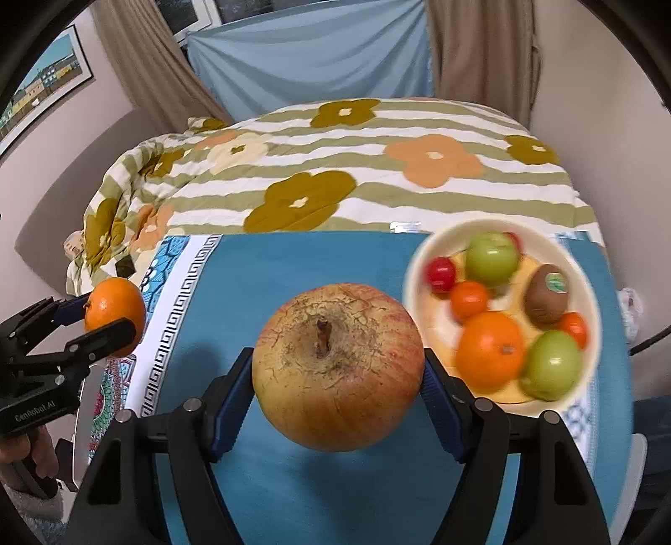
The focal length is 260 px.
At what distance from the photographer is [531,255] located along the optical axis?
21.8cm

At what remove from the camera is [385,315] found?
0.089 meters

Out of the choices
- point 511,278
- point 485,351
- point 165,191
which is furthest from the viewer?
point 165,191

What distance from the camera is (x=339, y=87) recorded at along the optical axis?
110.0 centimetres

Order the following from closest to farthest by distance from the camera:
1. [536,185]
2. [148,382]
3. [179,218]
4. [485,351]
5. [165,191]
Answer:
[485,351] → [148,382] → [536,185] → [179,218] → [165,191]

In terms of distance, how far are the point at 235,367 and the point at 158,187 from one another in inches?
42.43

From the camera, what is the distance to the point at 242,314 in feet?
0.851

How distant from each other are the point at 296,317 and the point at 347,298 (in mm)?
21

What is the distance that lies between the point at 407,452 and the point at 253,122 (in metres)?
1.272

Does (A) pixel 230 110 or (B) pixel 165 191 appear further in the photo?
(A) pixel 230 110

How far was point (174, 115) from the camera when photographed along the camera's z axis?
44.46 inches

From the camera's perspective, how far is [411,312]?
0.190 metres

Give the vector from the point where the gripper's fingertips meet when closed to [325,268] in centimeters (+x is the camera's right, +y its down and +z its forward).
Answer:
(-1.2, -5.6, 14.4)

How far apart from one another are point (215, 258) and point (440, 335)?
0.925 ft

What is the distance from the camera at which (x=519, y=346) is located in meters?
0.142

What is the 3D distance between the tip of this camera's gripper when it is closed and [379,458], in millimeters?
108

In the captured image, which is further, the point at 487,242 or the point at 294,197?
the point at 294,197

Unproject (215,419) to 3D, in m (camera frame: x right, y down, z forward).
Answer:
(-0.037, 0.041, 0.066)

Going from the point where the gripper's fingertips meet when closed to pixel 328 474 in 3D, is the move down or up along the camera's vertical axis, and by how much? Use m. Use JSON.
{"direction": "down", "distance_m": 0.112}

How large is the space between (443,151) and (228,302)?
28.20 inches

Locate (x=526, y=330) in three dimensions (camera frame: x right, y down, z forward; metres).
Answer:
(0.176, 0.040, 0.187)

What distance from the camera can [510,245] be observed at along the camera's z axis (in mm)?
182

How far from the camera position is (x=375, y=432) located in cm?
7.7

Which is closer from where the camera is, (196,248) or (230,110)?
(196,248)

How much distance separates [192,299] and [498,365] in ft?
1.050

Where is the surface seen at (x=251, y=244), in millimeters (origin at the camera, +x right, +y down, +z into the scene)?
(-107, -55, 315)

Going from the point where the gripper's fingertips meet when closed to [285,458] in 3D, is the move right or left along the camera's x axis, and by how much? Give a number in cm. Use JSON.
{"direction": "left", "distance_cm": 4.3}
